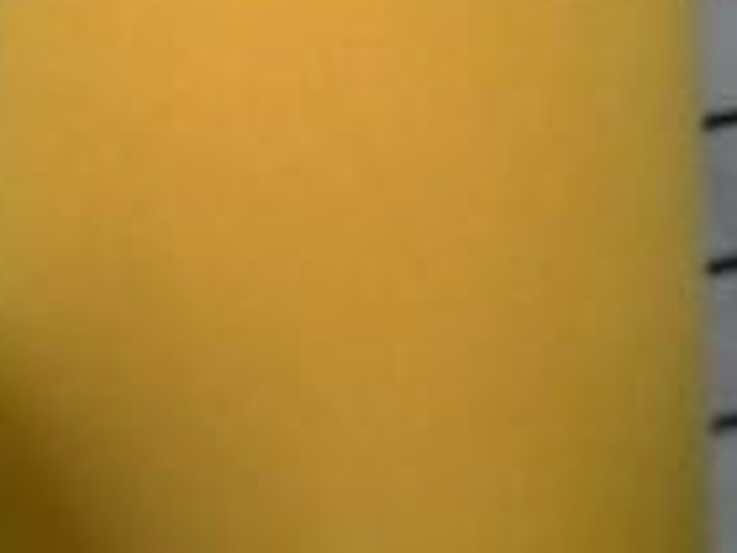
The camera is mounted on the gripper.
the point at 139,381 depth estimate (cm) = 10
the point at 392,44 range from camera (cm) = 10
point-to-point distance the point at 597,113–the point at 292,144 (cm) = 3
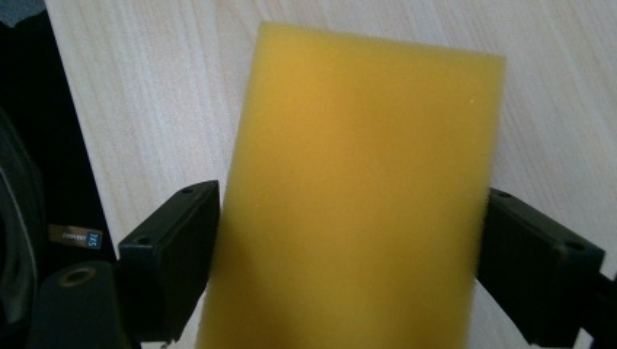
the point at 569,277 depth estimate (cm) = 6
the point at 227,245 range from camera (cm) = 8
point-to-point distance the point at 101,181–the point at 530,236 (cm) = 14
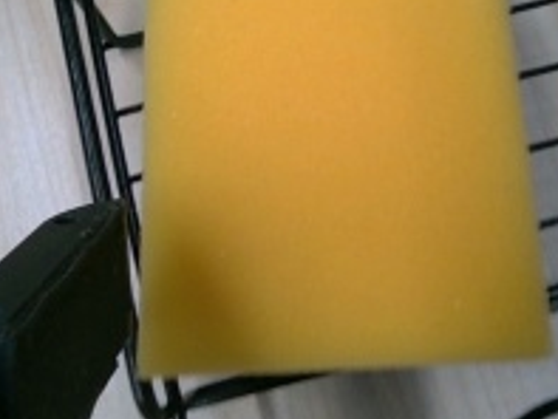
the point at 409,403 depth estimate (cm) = 17
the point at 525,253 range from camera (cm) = 10
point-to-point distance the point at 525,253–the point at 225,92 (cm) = 6
